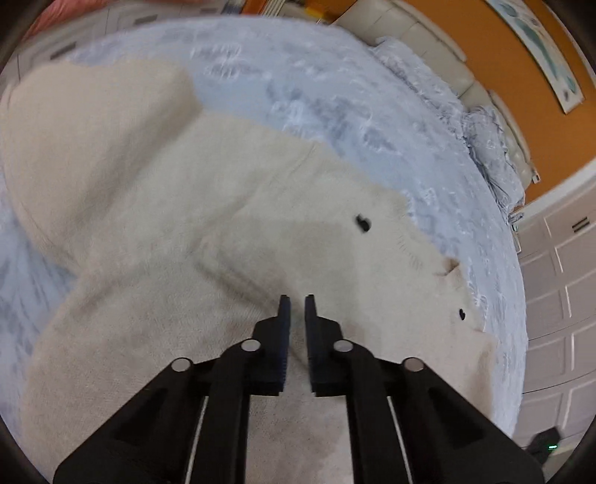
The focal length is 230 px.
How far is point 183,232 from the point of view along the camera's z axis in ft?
0.410

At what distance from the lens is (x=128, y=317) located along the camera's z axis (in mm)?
92

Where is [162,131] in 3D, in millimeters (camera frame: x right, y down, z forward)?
(-104, -87, 140)

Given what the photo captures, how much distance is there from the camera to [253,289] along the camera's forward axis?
5.24 inches

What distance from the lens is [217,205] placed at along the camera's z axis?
14.2 centimetres

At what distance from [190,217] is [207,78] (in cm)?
17.5

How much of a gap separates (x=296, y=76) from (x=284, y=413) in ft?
1.295

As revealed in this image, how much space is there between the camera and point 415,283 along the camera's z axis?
0.215 meters

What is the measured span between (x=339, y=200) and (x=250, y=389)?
0.565 feet

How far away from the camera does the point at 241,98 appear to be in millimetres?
199

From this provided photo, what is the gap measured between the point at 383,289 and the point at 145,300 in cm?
17.8

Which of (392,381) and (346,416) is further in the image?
(346,416)

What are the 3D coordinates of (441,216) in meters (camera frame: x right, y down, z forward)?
(0.245, -0.046, 0.334)

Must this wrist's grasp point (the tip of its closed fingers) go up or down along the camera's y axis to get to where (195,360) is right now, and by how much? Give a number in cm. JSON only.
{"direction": "down", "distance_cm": 2.7}

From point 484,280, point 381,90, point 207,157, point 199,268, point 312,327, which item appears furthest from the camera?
point 381,90

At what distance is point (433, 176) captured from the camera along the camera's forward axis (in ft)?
1.302

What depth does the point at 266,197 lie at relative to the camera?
0.539 ft

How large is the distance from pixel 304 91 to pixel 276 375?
0.327 metres

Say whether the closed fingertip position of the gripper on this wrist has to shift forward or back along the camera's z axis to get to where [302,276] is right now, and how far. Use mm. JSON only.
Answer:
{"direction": "forward", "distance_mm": 23}

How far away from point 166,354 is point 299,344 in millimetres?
79

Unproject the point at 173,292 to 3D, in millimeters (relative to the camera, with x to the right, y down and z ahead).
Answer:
(-67, 26, 110)

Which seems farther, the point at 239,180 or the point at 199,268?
the point at 239,180

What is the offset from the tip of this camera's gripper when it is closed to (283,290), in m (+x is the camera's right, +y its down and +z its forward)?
(-0.008, -0.005, 0.012)

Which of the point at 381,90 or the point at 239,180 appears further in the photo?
the point at 381,90

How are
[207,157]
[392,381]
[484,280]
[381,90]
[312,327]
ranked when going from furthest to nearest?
1. [381,90]
2. [484,280]
3. [207,157]
4. [312,327]
5. [392,381]

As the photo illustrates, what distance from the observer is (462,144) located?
94.0 cm

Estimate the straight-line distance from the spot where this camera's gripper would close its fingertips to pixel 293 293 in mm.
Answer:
15
